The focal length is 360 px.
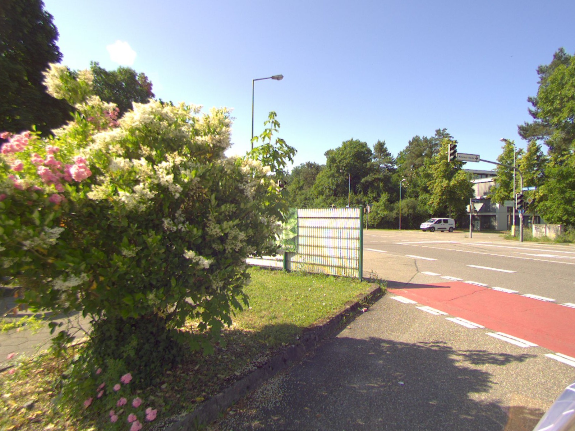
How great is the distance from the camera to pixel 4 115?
49.0 feet

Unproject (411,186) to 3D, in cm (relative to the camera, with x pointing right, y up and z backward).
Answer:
(2145, 486, -6137)

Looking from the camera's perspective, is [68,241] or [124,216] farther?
[124,216]

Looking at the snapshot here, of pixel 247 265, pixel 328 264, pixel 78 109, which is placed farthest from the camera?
pixel 247 265

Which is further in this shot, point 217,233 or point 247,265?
point 247,265

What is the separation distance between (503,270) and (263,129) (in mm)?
7786

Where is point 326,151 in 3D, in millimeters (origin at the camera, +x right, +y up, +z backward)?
(8671, 13538, -78254)

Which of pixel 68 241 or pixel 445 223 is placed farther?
pixel 445 223

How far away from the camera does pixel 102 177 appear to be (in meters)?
2.27

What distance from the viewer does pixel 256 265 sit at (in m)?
8.88

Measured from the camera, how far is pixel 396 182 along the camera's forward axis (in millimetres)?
66222

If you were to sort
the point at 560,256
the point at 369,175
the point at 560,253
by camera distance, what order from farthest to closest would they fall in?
the point at 369,175 > the point at 560,253 > the point at 560,256

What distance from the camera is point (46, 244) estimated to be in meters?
2.20

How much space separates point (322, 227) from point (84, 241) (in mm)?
6056

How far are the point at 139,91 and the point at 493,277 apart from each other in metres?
8.28

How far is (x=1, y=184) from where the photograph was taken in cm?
191

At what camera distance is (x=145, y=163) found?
87.7 inches

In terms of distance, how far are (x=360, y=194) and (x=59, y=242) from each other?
193 ft

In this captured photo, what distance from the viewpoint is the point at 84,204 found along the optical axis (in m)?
2.20

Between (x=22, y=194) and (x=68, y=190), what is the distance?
0.85 feet

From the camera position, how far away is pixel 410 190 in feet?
204

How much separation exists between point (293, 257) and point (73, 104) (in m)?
6.27

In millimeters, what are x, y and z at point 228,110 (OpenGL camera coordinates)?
(-460, 791, -2774)
